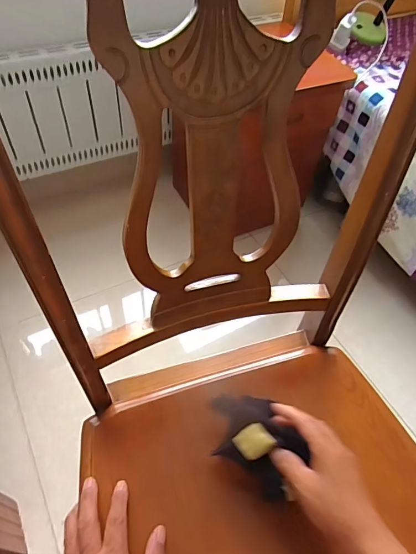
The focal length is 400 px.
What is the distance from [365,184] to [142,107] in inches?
10.09

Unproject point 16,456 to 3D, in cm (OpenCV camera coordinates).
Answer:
(-40.7, 38.3, 84.6)

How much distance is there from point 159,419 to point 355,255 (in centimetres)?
31.6

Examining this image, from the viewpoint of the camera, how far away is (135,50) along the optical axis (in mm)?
294

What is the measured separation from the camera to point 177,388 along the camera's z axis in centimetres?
53.4

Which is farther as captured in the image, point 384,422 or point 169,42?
point 384,422

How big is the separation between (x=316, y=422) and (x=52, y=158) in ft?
3.512

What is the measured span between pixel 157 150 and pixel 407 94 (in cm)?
23.3

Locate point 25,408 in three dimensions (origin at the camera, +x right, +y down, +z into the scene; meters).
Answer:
(-0.428, 0.309, 0.929)

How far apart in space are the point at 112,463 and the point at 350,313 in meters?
0.822

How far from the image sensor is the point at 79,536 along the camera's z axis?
1.330 feet

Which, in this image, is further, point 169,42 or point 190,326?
point 190,326

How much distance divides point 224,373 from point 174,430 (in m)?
0.102

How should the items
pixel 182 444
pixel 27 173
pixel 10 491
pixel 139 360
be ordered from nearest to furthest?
pixel 182 444 → pixel 10 491 → pixel 139 360 → pixel 27 173

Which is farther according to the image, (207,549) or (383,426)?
(383,426)

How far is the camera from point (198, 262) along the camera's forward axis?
0.453 m

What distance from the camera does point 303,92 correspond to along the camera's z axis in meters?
1.052

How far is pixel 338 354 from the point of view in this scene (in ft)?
1.902

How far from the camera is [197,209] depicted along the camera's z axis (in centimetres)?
40.6

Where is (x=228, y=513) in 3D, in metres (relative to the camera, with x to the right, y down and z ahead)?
(0.022, 0.263, 0.442)

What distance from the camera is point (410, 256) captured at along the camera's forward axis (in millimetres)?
1077

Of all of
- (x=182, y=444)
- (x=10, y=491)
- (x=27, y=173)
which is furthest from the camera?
(x=27, y=173)

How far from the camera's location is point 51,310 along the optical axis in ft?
1.227
